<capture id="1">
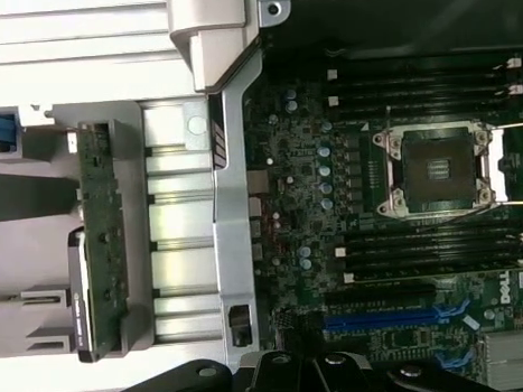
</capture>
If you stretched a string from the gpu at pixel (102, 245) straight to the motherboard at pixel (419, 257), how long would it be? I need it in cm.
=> 24.1
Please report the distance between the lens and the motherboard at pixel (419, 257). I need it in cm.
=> 34.8
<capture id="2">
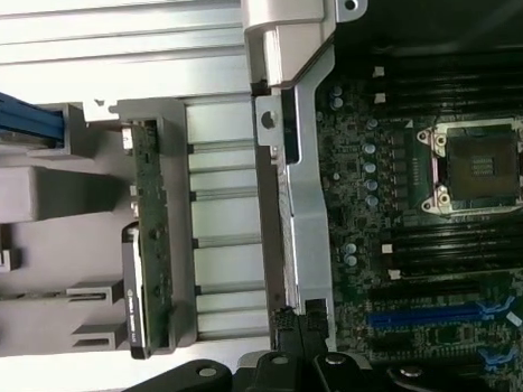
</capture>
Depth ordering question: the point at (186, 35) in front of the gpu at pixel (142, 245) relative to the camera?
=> no
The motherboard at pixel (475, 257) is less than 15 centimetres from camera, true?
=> no
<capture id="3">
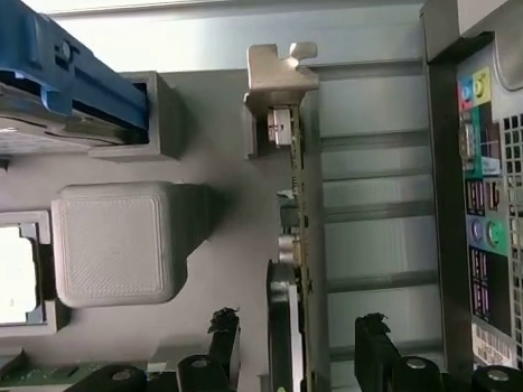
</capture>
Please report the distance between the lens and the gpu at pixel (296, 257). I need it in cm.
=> 16.8
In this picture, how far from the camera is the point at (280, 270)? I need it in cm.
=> 17.8
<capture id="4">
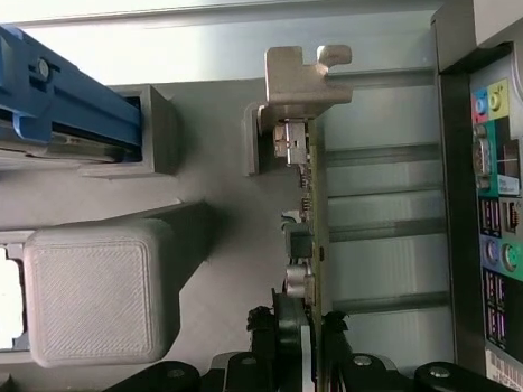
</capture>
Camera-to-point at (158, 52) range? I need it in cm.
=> 23.3
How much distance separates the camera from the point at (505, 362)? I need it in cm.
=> 20.0
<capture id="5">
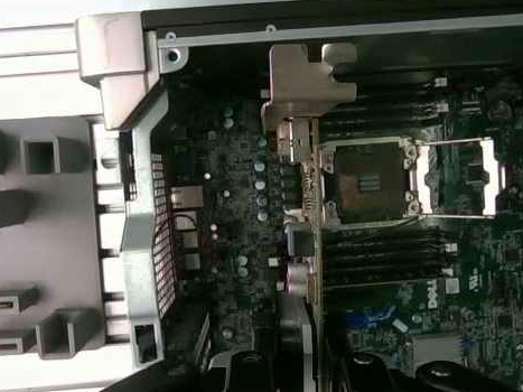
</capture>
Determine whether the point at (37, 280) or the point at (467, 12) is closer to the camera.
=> point at (467, 12)
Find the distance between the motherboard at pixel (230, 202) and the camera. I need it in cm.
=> 37.3
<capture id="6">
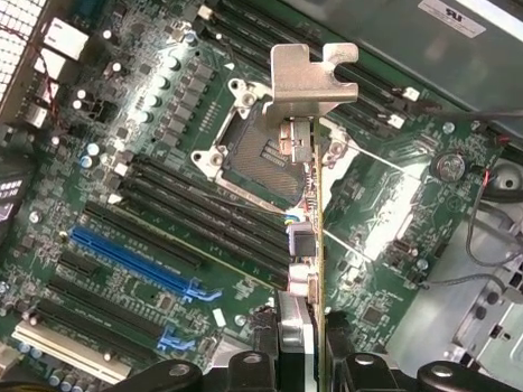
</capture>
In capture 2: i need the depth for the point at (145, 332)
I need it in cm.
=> 29.5
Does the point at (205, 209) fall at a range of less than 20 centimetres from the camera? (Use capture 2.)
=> no
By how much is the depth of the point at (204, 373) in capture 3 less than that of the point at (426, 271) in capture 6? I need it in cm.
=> 22.1
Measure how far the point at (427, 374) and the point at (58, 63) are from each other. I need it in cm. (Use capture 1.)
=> 37.6
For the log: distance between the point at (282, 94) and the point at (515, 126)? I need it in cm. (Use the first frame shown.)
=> 18.9
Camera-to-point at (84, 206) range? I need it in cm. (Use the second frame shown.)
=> 30.4
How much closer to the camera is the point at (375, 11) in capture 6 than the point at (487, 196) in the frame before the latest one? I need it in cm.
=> 8.9
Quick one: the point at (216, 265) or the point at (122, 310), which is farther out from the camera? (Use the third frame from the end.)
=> point at (216, 265)
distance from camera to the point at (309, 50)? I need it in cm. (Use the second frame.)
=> 20.4
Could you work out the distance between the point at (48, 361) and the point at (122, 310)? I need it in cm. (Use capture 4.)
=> 1.9
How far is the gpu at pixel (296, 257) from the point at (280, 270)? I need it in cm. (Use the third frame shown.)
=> 1.3
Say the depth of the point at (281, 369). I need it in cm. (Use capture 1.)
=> 10.3
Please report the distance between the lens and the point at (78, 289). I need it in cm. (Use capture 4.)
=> 8.8
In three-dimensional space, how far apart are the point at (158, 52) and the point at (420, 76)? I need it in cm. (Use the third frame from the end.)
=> 13.9
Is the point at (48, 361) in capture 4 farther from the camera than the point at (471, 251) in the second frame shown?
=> no
